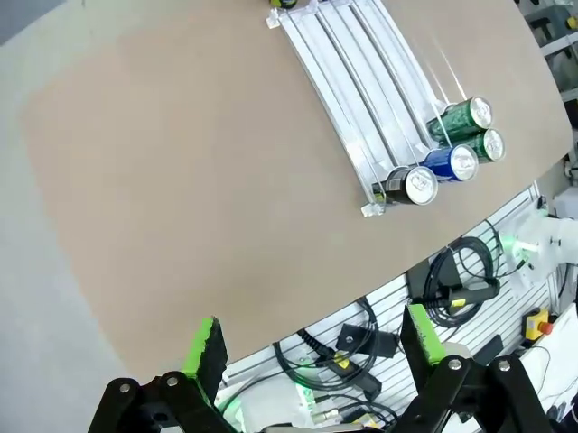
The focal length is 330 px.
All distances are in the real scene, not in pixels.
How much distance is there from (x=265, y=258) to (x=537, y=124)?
706 mm

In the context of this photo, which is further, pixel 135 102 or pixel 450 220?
pixel 450 220

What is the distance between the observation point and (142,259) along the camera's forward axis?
48.3cm

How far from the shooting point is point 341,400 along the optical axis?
0.671 m

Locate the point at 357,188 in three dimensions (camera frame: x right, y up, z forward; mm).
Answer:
(114, 51, 531)

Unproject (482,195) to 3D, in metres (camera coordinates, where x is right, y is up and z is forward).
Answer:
(0.390, 0.050, 0.575)

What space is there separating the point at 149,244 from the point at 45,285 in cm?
40.5

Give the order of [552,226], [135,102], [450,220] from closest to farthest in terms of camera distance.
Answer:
1. [135,102]
2. [450,220]
3. [552,226]

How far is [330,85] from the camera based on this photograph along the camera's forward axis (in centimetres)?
50.8

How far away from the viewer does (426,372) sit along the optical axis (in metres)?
0.100

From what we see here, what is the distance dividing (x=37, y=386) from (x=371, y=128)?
41.15 inches

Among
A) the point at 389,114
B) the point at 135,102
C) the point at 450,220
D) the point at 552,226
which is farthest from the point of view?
the point at 552,226

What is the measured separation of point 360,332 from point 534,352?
0.592 metres

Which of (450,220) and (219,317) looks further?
(450,220)

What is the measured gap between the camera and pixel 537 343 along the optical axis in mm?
728

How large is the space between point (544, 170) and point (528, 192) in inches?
7.32

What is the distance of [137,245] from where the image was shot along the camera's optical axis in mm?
481

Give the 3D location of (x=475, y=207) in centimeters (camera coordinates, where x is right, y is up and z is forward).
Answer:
(37.0, 2.4, 57.3)

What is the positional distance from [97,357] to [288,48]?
79.7cm

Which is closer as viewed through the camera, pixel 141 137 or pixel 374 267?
pixel 141 137

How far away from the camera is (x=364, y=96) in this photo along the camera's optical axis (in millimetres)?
519

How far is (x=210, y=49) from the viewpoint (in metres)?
0.479

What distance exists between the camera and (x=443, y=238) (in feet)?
1.851
